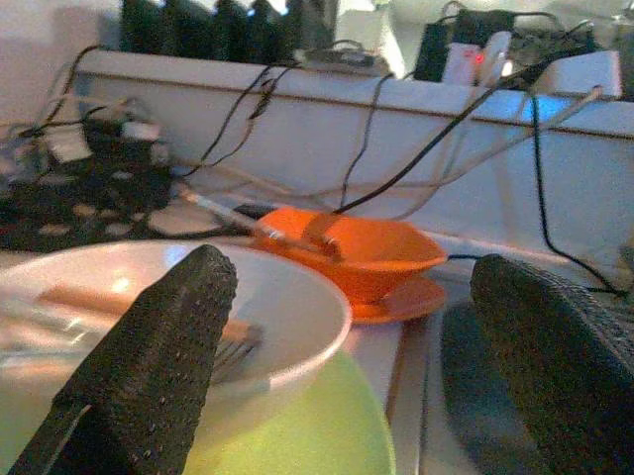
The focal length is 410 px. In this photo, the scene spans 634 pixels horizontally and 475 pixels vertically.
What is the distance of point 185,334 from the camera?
0.073 m

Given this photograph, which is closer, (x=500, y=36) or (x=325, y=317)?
(x=325, y=317)

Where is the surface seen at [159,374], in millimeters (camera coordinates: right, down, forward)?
(-26, 21, 64)

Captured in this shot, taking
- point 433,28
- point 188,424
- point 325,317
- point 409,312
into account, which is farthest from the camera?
point 433,28

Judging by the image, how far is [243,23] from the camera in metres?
0.641

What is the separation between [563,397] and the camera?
0.218ft

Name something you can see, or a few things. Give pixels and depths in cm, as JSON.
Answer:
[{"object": "white bowl", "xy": [288, 308], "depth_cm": 23.1}, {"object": "green plate", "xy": [317, 435], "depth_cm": 19.4}]

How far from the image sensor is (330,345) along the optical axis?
15.3 centimetres

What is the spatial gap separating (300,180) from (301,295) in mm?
374

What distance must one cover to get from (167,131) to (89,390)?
2.158 feet

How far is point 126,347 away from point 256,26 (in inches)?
26.10

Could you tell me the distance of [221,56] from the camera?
0.644m

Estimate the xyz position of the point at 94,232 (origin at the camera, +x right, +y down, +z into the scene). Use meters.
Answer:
(-0.241, -0.009, 0.426)

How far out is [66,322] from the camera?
0.526 ft

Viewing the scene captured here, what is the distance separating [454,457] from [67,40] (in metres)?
0.791

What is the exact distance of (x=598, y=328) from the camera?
0.211 ft

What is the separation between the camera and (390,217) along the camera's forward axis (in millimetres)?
565

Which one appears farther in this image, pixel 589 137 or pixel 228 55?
pixel 228 55
